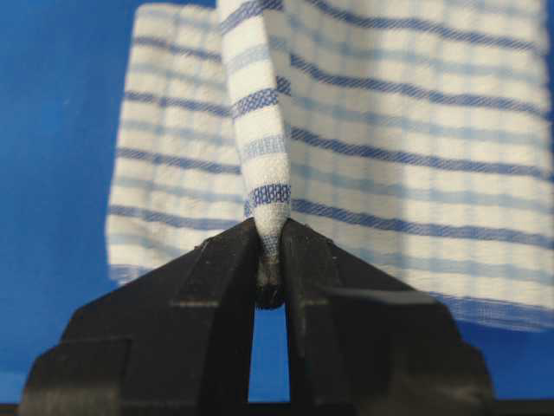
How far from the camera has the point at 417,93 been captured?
9.45 inches

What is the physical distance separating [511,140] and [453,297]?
6.9 centimetres

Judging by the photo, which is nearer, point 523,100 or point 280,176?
point 280,176

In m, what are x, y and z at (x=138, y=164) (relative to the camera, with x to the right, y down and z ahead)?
(-0.056, -0.021, 0.233)

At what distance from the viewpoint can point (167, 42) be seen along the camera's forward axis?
0.249 metres

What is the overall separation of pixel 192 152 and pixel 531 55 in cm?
15.1

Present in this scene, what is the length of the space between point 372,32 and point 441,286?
0.114 metres

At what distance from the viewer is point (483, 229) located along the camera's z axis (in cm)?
21.7

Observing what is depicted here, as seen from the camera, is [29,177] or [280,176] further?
[29,177]

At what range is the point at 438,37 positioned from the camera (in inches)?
9.62

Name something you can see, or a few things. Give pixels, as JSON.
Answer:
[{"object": "towel", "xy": [260, 131]}]

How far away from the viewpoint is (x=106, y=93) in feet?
0.867

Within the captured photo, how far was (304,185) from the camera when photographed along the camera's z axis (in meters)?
0.228

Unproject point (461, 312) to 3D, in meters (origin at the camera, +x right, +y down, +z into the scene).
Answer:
(0.071, 0.036, 0.212)

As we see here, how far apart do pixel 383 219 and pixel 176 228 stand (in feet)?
0.277

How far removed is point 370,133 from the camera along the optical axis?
23.6cm

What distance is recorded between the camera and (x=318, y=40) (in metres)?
0.236
